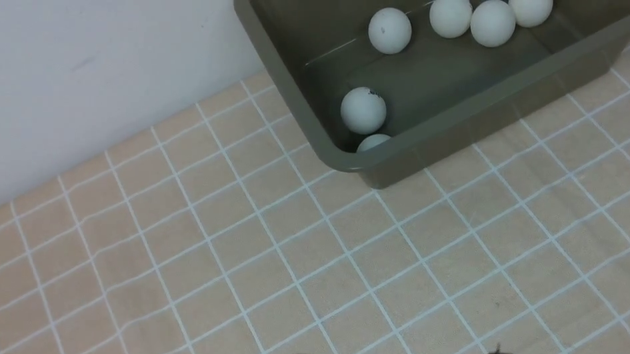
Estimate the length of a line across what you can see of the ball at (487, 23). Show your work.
Physical size ≈ 4.0 cm
Endpoints: (471, 23), (515, 23)
Apparent size = 515 - 471 = 44 px
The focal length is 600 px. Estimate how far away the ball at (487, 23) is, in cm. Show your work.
Distance from the camera = focal length × physical size / apparent size = 600 × 4.0 / 44 = 54.5 cm
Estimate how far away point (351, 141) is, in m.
0.54
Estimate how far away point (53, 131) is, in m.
0.54
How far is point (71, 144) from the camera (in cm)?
56.0
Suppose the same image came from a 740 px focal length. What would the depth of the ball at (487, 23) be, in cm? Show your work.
Distance from the camera = focal length × physical size / apparent size = 740 × 4.0 / 44 = 67.3 cm
